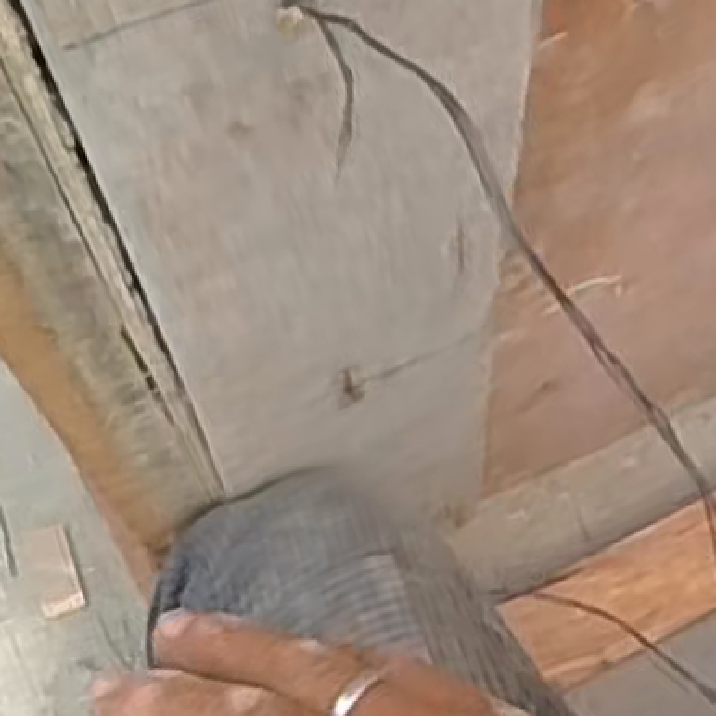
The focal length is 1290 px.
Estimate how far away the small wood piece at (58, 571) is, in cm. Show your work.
Edges: (38, 528), (64, 616)
Actual size ≈ 5.8 cm
Size in pixels = √((64 − 38)² + (616 − 528)²) = 92 px
Distance = focal length × actual size / size in pixels = 1290 × 5.8 / 92 = 81.3 cm
